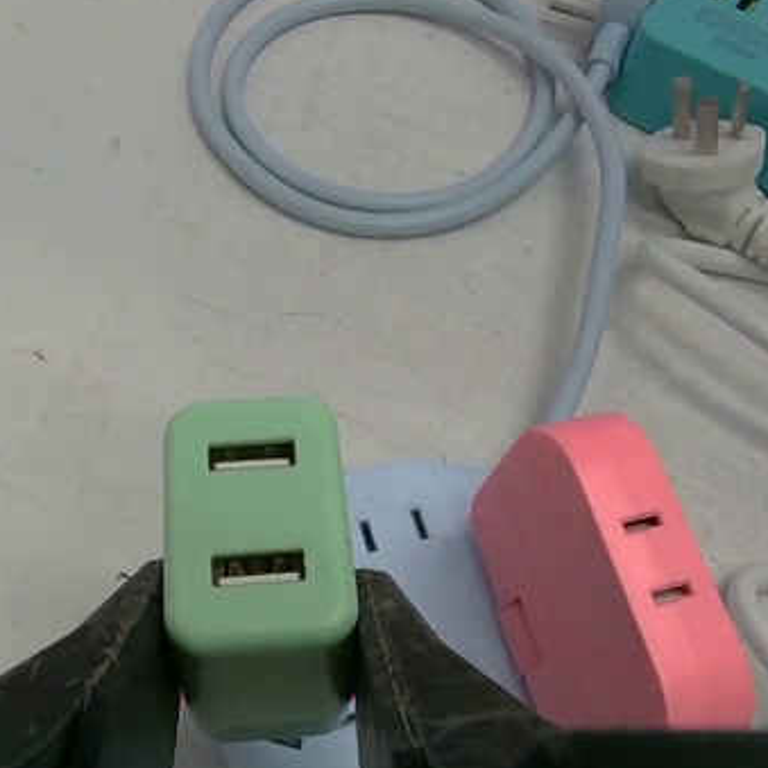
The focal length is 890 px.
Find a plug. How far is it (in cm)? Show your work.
Location: (261, 606)
Opposite edges: (164, 569), (354, 569)
Apparent size = 354 - 164 = 190 px
True size: about 2.5 cm
Distance = focal length * true size / apparent size = 890 * 2.5 / 190 = 11.7 cm
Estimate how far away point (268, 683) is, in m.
0.110
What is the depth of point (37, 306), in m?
0.263
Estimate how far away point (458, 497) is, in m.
0.213
